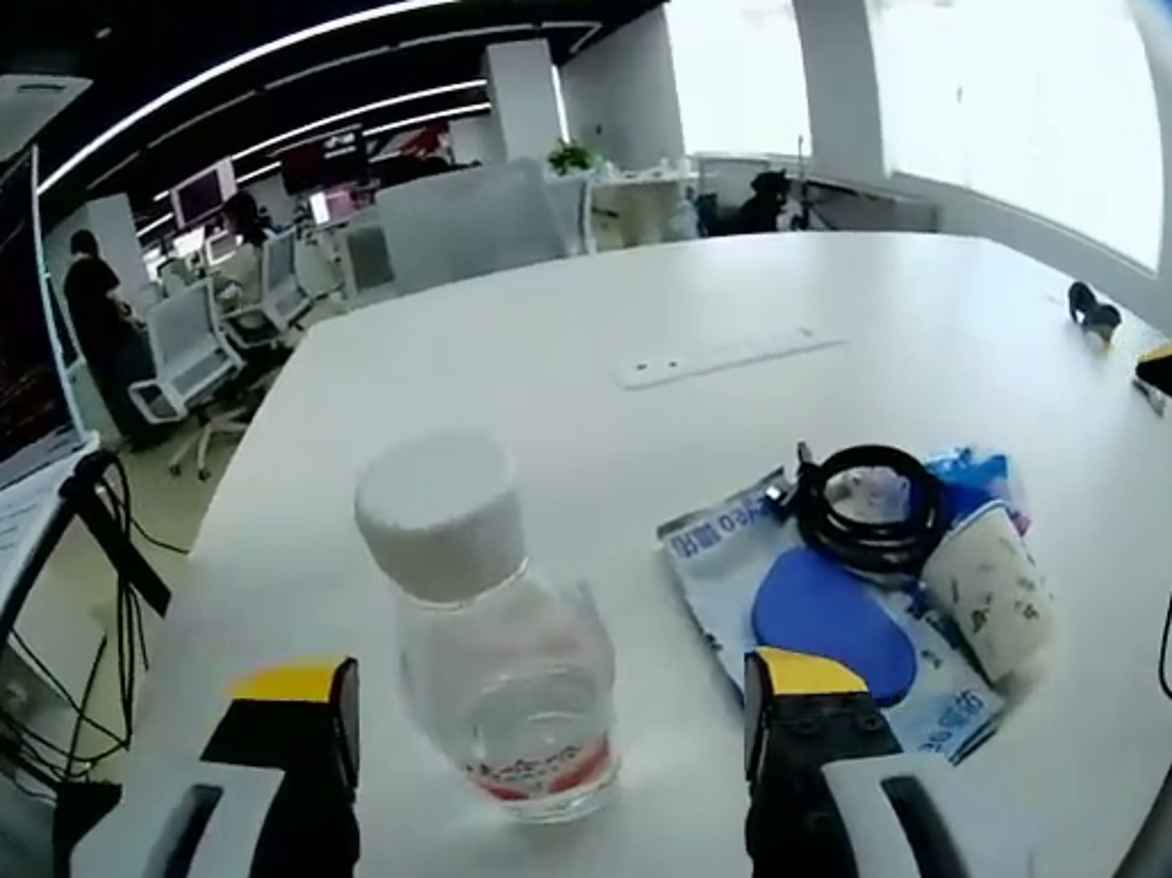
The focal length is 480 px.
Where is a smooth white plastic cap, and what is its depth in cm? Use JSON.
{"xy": [435, 506], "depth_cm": 7.7}
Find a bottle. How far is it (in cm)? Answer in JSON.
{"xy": [506, 665], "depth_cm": 9.3}
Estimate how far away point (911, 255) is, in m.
0.809
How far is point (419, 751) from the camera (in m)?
0.203
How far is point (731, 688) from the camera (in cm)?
20.4
